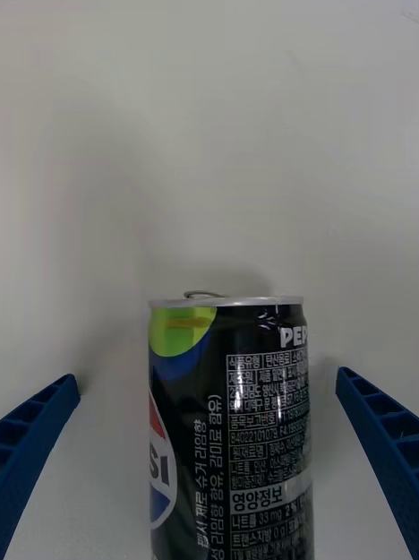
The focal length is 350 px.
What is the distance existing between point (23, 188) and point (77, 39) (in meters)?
0.070

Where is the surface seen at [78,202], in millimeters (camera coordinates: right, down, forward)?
(-55, -33, 148)

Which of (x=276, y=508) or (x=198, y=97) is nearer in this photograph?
(x=276, y=508)

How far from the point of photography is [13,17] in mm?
153

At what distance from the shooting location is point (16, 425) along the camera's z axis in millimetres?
108

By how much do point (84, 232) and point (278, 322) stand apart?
0.092m

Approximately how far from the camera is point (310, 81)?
6.13 inches

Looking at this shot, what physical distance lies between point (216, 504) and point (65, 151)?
0.143 metres

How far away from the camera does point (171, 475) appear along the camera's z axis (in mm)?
99

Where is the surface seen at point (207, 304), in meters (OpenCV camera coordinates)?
(-0.001, 0.007, 0.097)

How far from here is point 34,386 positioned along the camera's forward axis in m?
0.141

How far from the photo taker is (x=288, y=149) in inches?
6.01

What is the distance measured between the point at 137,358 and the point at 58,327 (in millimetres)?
35

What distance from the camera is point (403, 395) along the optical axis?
14.6 centimetres

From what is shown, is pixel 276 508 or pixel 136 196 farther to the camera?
pixel 136 196

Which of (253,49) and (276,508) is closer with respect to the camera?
(276,508)

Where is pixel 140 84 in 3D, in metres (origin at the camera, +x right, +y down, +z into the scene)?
(-0.030, -0.085, 0.153)

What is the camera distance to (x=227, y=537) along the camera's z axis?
91mm

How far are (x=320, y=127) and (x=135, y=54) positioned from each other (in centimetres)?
8.7

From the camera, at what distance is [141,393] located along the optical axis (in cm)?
14.2

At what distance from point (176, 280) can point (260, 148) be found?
68 millimetres
